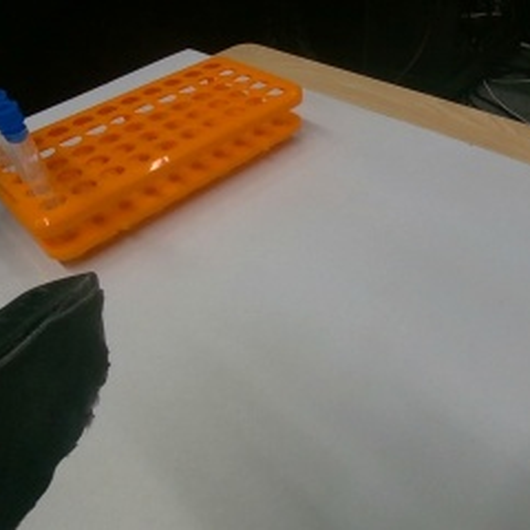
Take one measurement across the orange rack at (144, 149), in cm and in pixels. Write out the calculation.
Actual size ≈ 24.0 cm
Opposite edges: (13, 214), (294, 84)
Size in pixels = √((294 − 13)² + (214 − 84)²) = 310 px
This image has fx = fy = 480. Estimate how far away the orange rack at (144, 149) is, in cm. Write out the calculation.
Depth = focal length × actual size / size in pixels = 480 × 24.0 / 310 = 37.2 cm
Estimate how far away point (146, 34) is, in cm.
120.9
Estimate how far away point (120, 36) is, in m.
1.145
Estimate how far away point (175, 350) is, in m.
0.281
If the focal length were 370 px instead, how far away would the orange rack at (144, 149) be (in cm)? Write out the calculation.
Depth = focal length × actual size / size in pixels = 370 × 24.0 / 310 = 28.6 cm
